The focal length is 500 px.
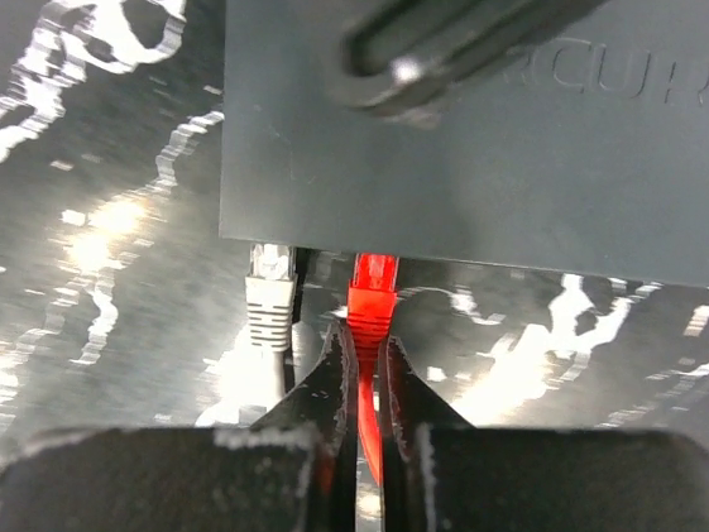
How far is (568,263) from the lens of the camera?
125mm

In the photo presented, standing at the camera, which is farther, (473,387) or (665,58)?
(473,387)

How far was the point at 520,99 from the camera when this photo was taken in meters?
0.117

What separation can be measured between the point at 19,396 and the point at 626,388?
19.8 cm

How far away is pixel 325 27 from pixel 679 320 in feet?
0.452

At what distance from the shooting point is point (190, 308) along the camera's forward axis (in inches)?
6.12

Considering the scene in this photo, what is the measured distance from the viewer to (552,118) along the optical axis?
4.63 inches

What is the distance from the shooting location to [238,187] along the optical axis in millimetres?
121

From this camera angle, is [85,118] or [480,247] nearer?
[480,247]

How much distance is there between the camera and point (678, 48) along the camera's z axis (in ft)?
0.374

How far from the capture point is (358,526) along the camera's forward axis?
0.169 metres

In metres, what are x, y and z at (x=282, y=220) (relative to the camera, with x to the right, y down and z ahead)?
(-0.017, -0.011, 0.121)

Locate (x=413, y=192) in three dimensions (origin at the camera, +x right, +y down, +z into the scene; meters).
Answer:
(0.014, -0.018, 0.121)

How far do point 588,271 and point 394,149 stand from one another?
0.192ft

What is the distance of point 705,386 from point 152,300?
18.2cm

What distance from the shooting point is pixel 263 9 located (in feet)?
0.369

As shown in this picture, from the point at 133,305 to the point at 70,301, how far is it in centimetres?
1.9

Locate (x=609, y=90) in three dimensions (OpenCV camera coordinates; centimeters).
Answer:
(6.1, -4.2, 11.6)

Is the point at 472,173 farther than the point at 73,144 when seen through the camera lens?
No

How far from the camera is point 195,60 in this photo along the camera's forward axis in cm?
14.1

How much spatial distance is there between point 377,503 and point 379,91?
0.133 meters
